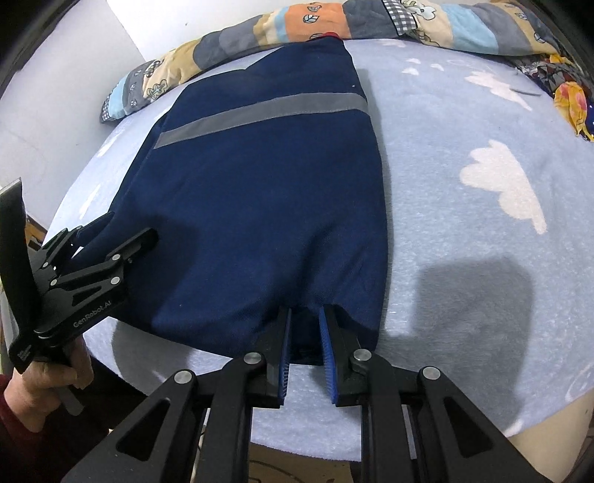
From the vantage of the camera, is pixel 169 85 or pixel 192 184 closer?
pixel 192 184

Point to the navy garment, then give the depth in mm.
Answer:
(260, 193), 147 mm

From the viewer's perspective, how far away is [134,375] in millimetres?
140

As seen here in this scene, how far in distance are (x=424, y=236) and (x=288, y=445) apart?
151mm

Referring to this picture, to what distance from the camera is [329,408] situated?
106mm

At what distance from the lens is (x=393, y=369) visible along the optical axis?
7.0cm

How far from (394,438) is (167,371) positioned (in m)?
0.164

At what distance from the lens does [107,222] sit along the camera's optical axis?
172 millimetres

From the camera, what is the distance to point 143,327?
0.435 feet

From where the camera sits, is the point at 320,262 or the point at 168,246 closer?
the point at 320,262

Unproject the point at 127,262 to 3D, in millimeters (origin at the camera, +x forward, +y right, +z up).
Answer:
(142, -140, -6)

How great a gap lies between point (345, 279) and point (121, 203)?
0.231 meters

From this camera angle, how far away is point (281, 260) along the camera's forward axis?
12.5cm

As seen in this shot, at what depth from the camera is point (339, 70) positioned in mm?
173

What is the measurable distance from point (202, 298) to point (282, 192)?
0.085 metres

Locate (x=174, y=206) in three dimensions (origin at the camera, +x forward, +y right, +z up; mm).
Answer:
(166, -107, 40)

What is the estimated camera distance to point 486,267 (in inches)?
4.06

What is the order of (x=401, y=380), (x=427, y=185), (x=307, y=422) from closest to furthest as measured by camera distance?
(x=401, y=380) < (x=307, y=422) < (x=427, y=185)
